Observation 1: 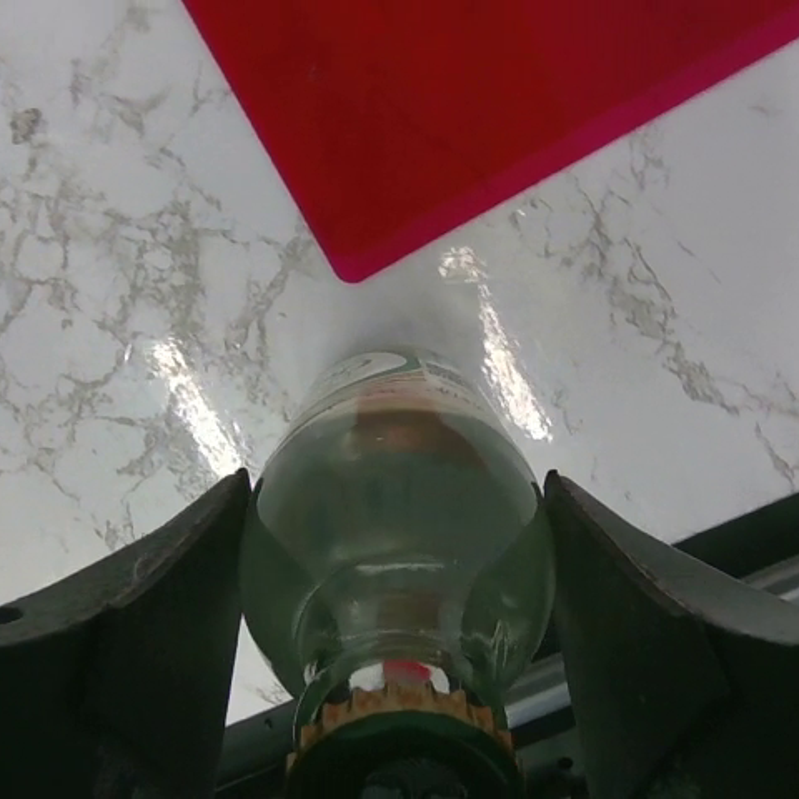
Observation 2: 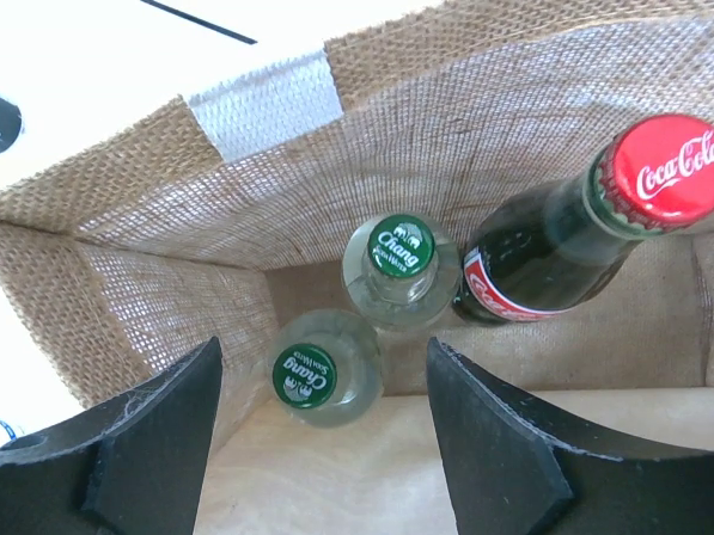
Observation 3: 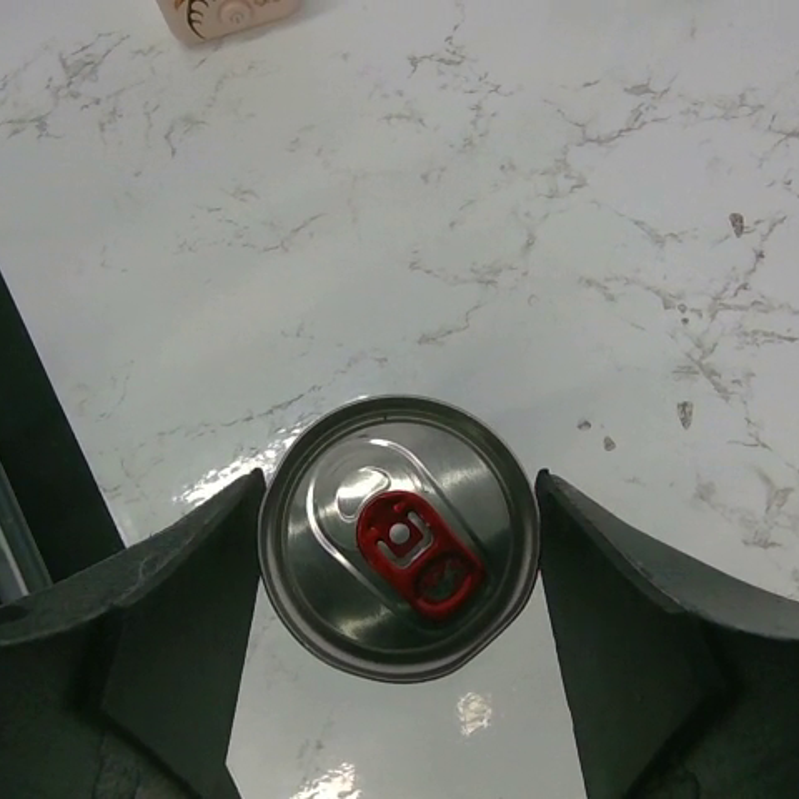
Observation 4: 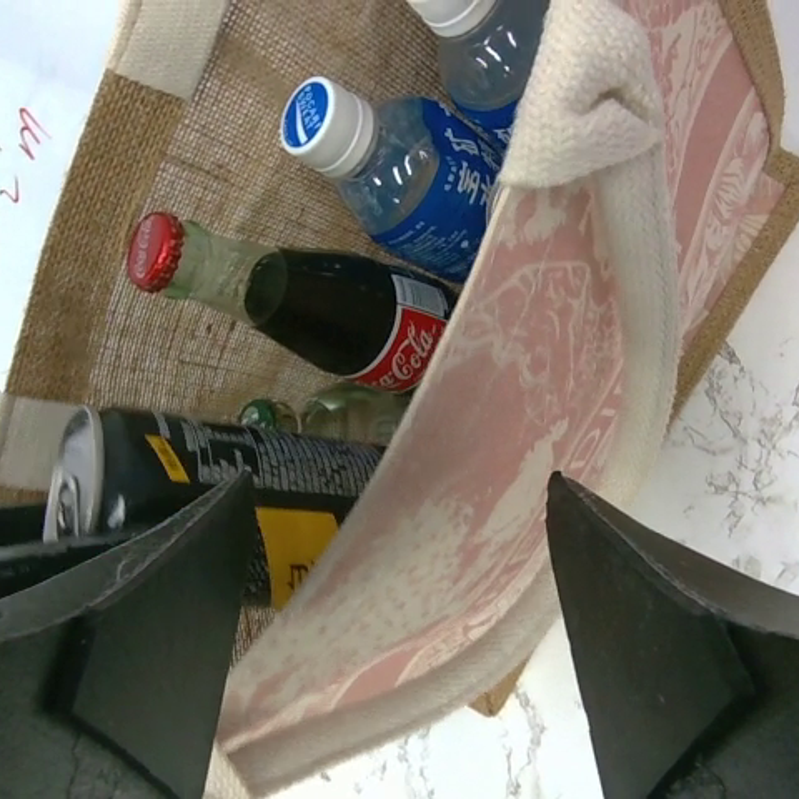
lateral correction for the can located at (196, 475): Left.
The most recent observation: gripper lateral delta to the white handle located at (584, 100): Right 34 mm.
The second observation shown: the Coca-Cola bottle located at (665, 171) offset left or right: Right 78 mm.
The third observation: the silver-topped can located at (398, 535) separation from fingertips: 28 mm.
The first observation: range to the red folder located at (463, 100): 209 mm.
